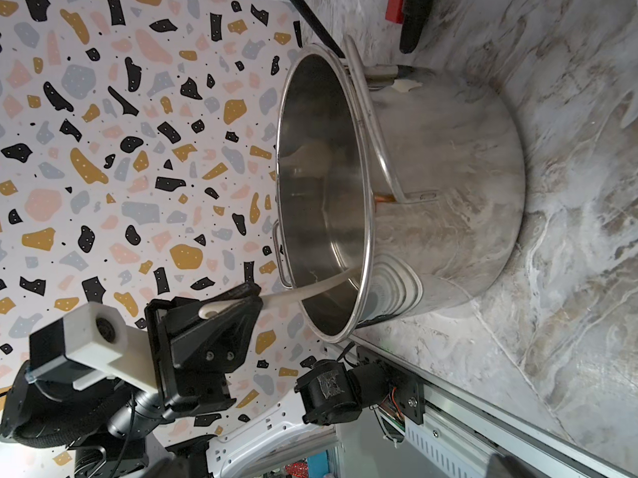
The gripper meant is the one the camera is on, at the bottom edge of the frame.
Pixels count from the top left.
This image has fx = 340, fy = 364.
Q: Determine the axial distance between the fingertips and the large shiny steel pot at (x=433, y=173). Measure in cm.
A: 20.5 cm ahead.
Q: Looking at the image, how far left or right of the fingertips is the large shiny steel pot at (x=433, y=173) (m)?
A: For the large shiny steel pot at (x=433, y=173): 0.071 m right.
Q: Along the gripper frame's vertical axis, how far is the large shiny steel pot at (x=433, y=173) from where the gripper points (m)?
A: In gripper coordinates, the vertical correction needed to align with the large shiny steel pot at (x=433, y=173) is 0.042 m up.
